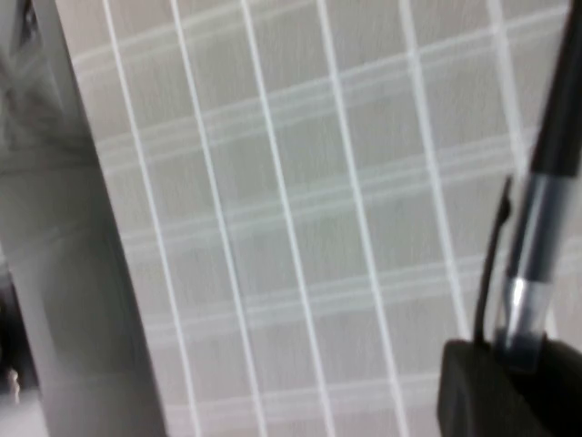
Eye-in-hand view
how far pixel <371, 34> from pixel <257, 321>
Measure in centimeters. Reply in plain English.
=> A straight line from pixel <371, 34> to pixel <257, 321> would be 16.6 cm long.
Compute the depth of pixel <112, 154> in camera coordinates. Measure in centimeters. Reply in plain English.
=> Along the camera's viewing axis, pixel <112, 154> is 33.4 cm out.
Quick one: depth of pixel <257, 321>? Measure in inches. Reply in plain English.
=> From where the picture was taken, pixel <257, 321> is about 12.3 in away.
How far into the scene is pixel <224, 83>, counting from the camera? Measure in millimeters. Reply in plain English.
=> Looking through the camera, pixel <224, 83> is about 311 mm away.
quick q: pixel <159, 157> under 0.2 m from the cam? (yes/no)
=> no
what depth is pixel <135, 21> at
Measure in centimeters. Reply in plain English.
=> Seen from the camera, pixel <135, 21> lies at a depth of 32.7 cm.
